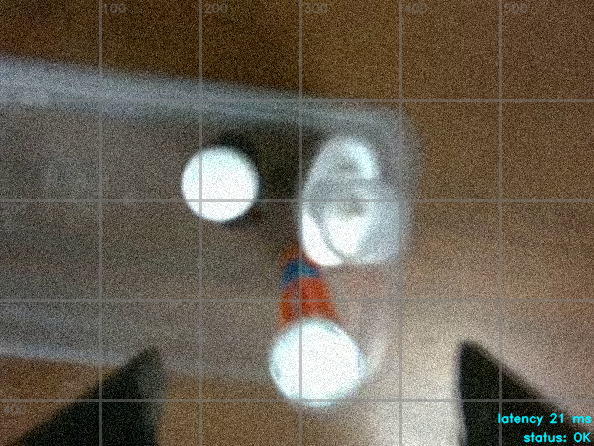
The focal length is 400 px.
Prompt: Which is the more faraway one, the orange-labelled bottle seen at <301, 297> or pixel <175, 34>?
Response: pixel <175, 34>

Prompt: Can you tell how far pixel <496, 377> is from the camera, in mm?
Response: 76

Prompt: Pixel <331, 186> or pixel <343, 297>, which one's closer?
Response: pixel <331, 186>

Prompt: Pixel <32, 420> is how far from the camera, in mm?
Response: 303

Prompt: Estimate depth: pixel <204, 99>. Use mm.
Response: 269

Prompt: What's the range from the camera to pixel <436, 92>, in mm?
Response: 273

